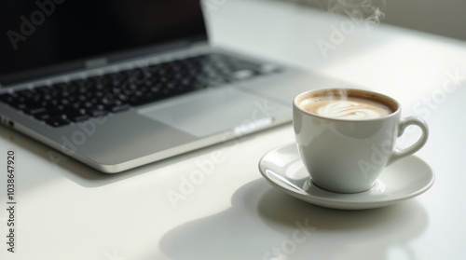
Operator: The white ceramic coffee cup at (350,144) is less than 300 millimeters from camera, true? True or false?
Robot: False
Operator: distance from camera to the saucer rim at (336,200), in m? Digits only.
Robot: 0.721
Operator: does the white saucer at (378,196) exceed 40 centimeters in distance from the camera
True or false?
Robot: True
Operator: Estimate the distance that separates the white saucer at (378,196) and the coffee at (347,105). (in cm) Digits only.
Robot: 8.7
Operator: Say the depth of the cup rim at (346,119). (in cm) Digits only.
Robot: 72.2
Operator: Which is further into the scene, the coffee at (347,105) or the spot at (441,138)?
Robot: spot at (441,138)
